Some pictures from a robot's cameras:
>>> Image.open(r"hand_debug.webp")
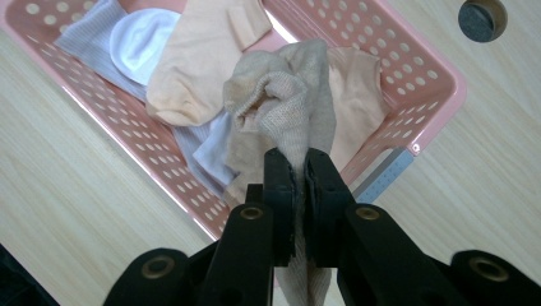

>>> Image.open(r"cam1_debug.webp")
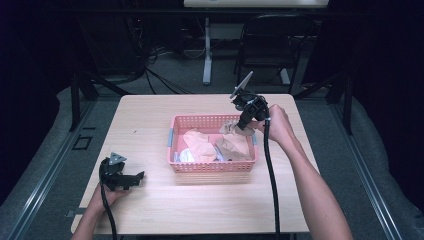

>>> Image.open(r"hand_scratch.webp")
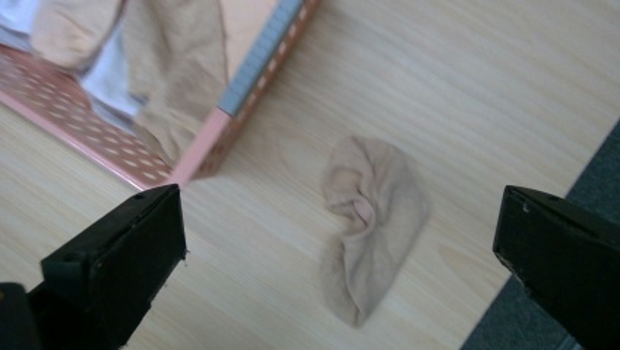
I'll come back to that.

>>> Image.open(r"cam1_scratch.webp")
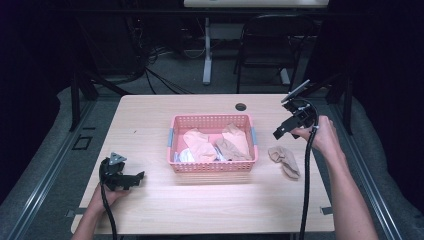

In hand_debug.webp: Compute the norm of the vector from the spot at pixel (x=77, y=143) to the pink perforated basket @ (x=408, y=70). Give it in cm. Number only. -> 32.3
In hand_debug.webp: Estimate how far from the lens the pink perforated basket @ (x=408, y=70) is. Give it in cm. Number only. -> 22.9
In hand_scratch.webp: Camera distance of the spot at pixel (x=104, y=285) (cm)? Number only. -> 5.8
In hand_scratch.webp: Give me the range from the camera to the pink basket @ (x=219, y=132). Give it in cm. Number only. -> 18.1
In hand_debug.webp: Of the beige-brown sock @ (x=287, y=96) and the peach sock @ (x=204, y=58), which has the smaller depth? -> beige-brown sock
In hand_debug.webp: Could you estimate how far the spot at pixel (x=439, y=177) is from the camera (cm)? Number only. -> 27.9
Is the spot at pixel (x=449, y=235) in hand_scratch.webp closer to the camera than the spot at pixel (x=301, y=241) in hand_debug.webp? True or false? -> false
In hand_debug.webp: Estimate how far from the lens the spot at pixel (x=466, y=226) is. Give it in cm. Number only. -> 27.9
